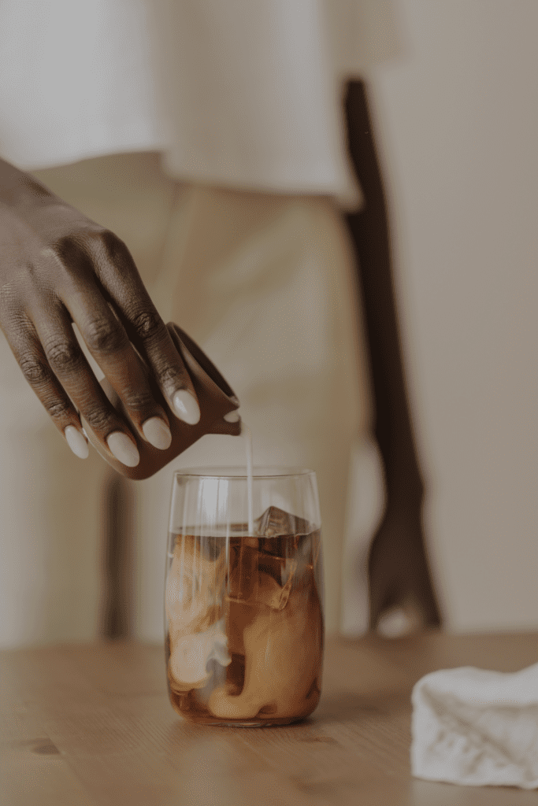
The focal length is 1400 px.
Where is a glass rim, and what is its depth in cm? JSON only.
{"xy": [243, 471], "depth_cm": 70.4}
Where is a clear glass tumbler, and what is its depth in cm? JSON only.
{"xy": [245, 596], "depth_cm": 65.1}
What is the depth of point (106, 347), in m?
0.657
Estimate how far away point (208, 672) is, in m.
0.655
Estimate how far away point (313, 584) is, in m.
0.672
